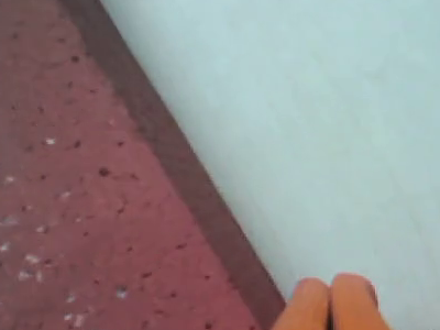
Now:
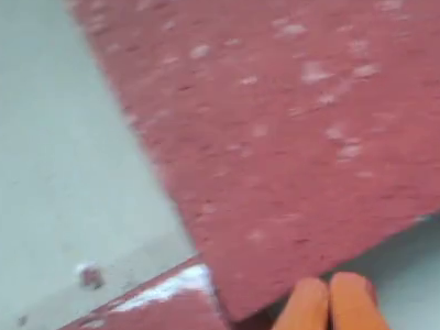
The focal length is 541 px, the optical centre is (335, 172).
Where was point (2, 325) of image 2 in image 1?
out of view
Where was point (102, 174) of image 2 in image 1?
out of view
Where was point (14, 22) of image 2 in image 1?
out of view
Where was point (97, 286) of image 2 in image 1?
out of view
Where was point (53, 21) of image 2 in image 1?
out of view
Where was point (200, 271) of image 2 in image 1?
out of view
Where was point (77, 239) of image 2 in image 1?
out of view
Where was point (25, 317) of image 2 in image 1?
out of view
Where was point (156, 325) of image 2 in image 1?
out of view
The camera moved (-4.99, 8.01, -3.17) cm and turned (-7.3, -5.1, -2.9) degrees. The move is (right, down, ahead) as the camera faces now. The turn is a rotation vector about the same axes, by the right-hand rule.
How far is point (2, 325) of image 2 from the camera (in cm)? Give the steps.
Same point in image 1: out of view, so can't triangulate
Depth ≈ 22.8 cm
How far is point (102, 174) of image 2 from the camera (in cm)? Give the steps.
Same point in image 1: out of view, so can't triangulate
Depth ≈ 21.8 cm
